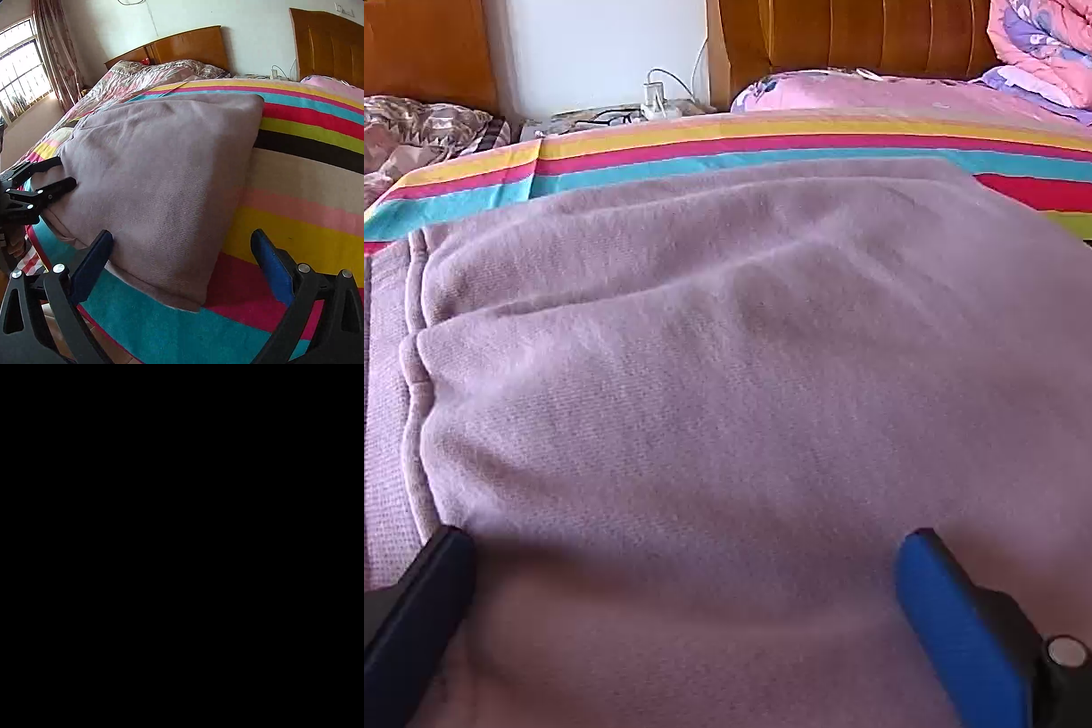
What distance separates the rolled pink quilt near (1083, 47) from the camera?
It's roughly 1069 mm from the lens.
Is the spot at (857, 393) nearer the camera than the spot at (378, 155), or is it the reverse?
It's the spot at (857, 393).
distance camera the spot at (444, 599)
It's about 81 mm away.
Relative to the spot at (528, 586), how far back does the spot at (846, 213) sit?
About 100 mm.
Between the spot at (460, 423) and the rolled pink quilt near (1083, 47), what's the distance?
Straight line: 1658 mm.
